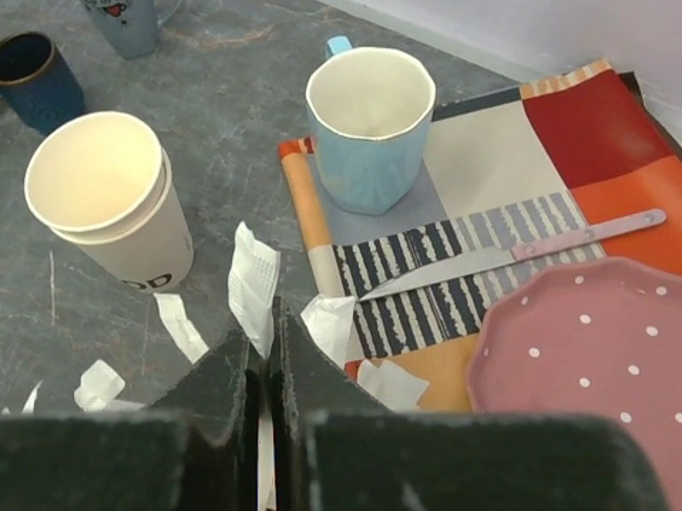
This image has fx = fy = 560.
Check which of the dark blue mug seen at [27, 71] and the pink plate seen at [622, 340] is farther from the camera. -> dark blue mug
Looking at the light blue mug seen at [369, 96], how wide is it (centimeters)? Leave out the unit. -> 7.9
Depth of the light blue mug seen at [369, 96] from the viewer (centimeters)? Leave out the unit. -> 40.7
